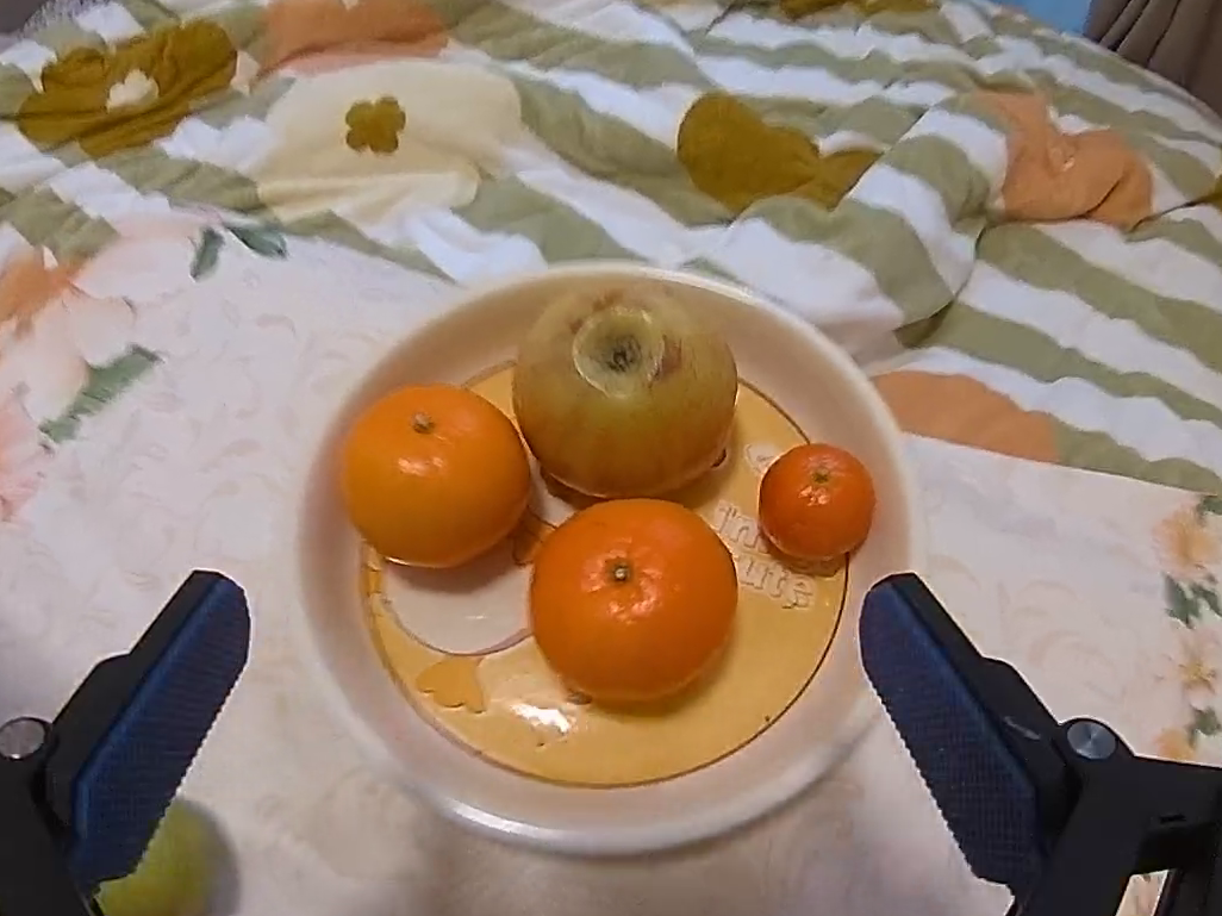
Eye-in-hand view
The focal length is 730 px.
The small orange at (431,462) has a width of 2.3 in.
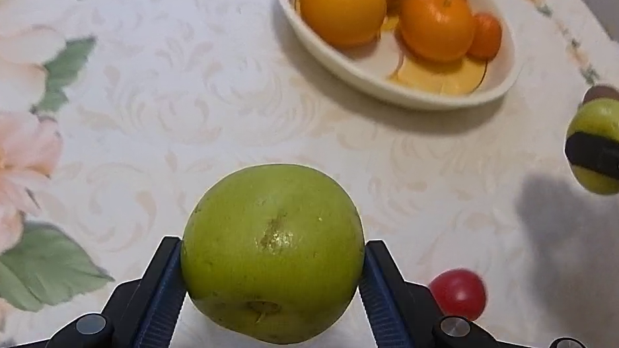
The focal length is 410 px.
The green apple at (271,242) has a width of 1.9 in.
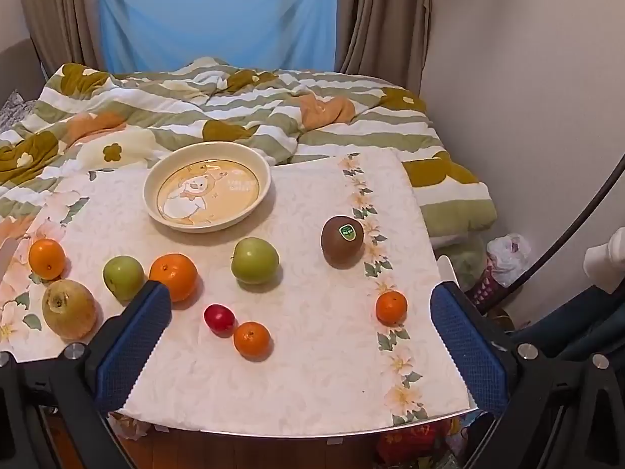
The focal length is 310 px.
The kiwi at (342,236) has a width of 2.0 in.
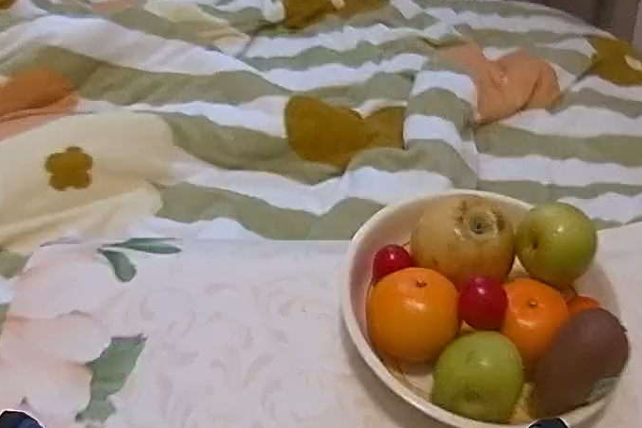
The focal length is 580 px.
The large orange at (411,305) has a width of 2.1 in.
